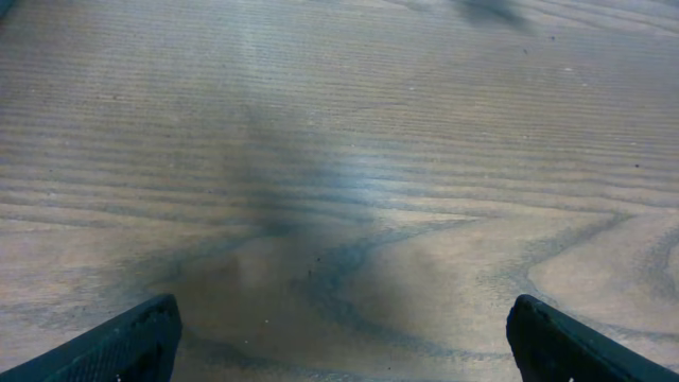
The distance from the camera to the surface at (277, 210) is 189 millimeters.
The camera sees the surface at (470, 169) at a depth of 222 millimeters.
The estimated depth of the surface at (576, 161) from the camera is 239 millimeters.
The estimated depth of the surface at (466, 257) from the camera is 195 millimeters.
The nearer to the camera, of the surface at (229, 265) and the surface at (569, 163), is the surface at (229, 265).
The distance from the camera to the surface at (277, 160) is 201 millimeters.
